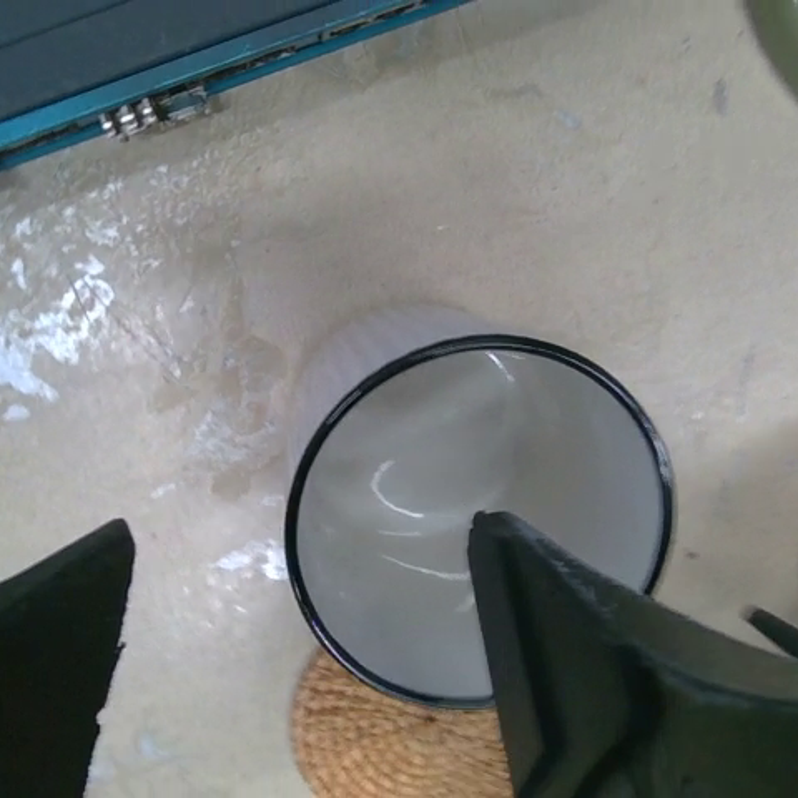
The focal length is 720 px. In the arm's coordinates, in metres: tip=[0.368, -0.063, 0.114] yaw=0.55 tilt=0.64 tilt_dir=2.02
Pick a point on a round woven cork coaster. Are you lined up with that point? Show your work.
Round woven cork coaster: pixel (381, 747)
Where the gripper would land if lowered vertically: (304, 422)
Offset right in the picture ≈ 0.029 m
Offset up in the picture ≈ -0.129 m
Picture right, in the arm's axes = (cos(yaw), sin(yaw)) = (cos(0.55), sin(0.55)) = (0.853, 0.523)
Picture up, in the arm's axes = (-sin(yaw), cos(yaw)) = (-0.523, 0.853)
Move = offset right × picture right + offset up × picture up = 0.029 × (0.853, 0.523) + (-0.129) × (-0.523, 0.853) = (0.092, -0.095) m
Target = tip + move = (0.368, -0.063) + (0.092, -0.095) = (0.460, -0.158) m
Length of the move = √(0.092² + (-0.095)²) = 0.132 m
Lined up (within 0.02 m)? 0.132 ≥ 0.02, so no
